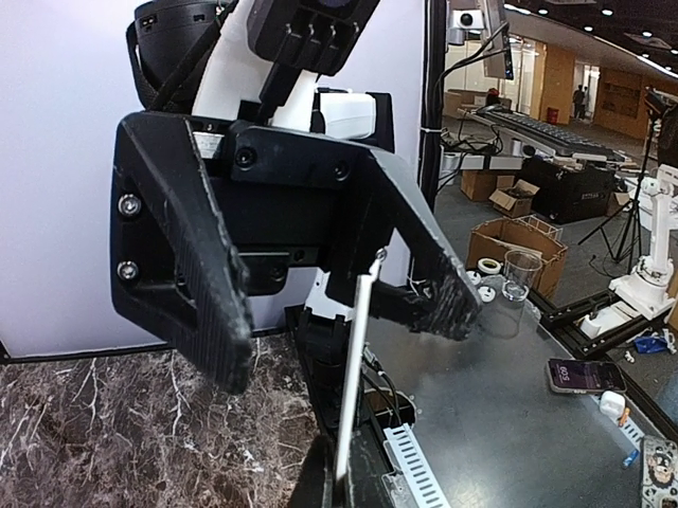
(1) If I'm looking through this camera, how far away is the surface at column 206, row 401? (in m)
Solution: 0.536
(2) If I'm looking through this camera, how far away is the surface at column 65, row 395? (in m)
Solution: 0.511
(3) If I'm looking through this camera, how far away is the surface at column 570, row 79? (in m)
Solution: 4.191
(4) If I'm looking through this camera, how far away is the surface at column 163, row 210? (in m)
Solution: 0.077
